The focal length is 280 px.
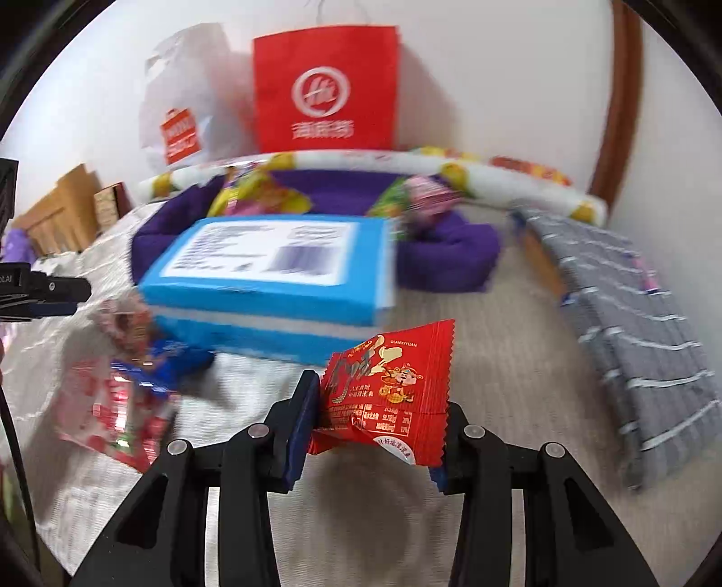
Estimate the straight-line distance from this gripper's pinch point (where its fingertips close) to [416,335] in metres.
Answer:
0.046

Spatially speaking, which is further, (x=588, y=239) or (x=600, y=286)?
(x=588, y=239)

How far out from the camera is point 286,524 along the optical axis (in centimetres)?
9.5

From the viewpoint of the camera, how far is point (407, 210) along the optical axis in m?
0.240

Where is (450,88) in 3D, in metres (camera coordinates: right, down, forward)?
(0.153, -0.402, 0.377)

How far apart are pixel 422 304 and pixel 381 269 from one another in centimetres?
7.9

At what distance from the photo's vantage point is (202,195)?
1.031ft

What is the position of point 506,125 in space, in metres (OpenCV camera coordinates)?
(0.272, -0.354, 0.407)

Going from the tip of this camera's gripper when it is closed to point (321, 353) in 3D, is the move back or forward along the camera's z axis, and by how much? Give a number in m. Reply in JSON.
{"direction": "forward", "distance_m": 0.024}

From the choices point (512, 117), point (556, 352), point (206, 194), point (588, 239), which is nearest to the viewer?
point (556, 352)

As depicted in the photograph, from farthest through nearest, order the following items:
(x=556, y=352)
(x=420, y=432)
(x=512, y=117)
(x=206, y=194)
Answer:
(x=512, y=117)
(x=206, y=194)
(x=556, y=352)
(x=420, y=432)

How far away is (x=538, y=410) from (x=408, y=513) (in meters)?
0.101

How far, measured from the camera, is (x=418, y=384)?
0.268 ft

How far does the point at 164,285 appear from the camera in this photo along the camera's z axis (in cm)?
13.2

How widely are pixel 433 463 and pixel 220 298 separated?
0.412ft

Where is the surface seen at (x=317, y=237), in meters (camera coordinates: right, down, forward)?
(-0.029, -0.041, 0.159)

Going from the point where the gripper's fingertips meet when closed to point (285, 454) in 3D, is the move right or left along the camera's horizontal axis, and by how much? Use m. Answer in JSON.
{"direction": "left", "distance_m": 0.024}

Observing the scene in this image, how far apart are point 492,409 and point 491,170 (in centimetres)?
34.7

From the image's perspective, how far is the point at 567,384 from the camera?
0.505ft

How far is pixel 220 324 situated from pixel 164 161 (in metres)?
0.471

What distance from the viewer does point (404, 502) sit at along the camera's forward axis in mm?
107

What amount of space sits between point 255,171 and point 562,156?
1.927 ft

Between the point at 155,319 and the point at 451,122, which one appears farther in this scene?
the point at 451,122

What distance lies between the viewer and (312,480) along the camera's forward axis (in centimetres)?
11.3

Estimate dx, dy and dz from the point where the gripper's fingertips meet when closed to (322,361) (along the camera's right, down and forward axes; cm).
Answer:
(-2.7, -0.5, 2.9)

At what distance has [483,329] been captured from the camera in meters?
0.192

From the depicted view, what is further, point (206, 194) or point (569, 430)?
point (206, 194)
